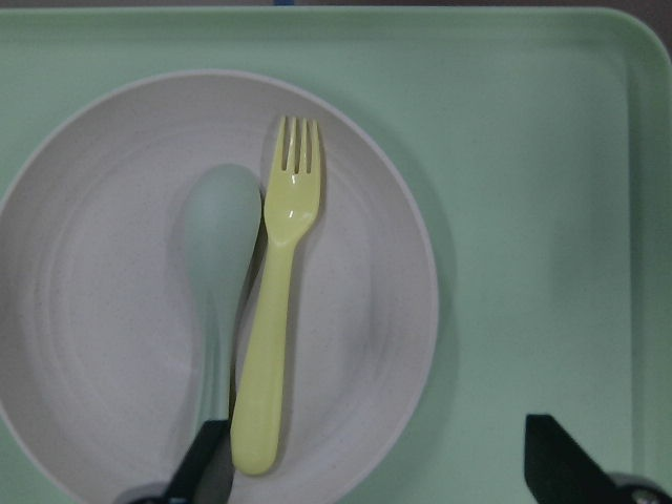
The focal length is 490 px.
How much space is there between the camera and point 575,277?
225 mm

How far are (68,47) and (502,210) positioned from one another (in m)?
0.229

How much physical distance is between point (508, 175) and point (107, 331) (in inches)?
8.04

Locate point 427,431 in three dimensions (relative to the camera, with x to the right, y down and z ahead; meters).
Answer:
(0.041, 0.081, 0.223)

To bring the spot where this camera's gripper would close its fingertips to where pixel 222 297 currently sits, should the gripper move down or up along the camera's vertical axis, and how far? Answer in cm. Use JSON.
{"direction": "up", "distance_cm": 3.8}

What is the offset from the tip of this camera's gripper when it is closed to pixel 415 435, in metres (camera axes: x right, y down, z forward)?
(0.023, 0.025, 0.063)

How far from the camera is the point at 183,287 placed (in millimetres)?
231

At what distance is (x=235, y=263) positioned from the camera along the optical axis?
0.216 meters

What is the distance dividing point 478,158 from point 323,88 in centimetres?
8.1

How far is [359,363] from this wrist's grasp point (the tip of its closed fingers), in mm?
66

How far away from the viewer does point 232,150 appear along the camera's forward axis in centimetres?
22.9

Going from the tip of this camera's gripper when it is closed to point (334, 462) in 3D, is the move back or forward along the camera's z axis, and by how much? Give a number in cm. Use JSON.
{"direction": "forward", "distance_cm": 6.0}

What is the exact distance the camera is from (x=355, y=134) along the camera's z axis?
0.207 meters

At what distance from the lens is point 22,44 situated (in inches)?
9.65

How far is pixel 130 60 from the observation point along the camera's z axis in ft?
0.793

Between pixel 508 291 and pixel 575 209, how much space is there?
50 mm

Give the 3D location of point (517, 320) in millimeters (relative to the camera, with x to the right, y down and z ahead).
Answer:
(83, 31, 225)

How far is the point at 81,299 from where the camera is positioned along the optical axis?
23.3 cm

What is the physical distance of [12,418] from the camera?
211 millimetres

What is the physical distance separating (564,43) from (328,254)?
0.151 metres

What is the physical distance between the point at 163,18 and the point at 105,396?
187mm

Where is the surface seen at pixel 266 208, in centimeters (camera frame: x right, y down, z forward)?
(-3.3, -2.1, 22.3)
